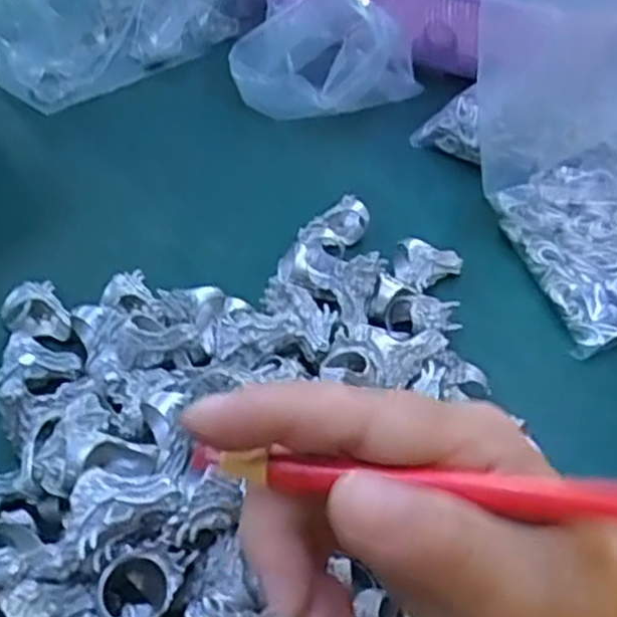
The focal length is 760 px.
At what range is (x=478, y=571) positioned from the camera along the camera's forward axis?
0.17m

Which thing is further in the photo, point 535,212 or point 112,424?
point 535,212

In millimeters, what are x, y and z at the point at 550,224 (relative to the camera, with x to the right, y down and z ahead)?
(137, -47, 428)

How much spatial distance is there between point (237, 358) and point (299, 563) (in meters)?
0.17

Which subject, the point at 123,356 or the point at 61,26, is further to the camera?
the point at 61,26

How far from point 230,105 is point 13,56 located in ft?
0.57

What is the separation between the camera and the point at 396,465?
184mm

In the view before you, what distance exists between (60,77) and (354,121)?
22.2 centimetres

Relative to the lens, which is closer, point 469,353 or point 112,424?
point 112,424

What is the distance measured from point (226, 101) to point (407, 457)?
0.43 m

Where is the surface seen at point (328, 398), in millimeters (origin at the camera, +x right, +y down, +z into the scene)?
(5, 21, 180)

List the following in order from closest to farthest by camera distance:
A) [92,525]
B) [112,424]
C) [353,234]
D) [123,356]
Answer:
[92,525] → [112,424] → [123,356] → [353,234]

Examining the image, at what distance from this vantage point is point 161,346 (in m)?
0.35

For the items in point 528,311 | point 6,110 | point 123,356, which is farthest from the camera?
point 6,110

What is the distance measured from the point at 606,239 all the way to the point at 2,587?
331mm

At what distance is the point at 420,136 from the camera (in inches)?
20.16

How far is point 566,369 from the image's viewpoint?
1.251 feet

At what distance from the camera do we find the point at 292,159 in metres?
0.54

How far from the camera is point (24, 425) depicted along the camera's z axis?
0.34m

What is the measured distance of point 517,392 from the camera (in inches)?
14.83

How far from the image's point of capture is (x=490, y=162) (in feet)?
1.55

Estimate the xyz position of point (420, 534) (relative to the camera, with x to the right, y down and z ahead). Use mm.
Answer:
(25, 50, 167)

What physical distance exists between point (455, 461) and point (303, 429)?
0.130 feet
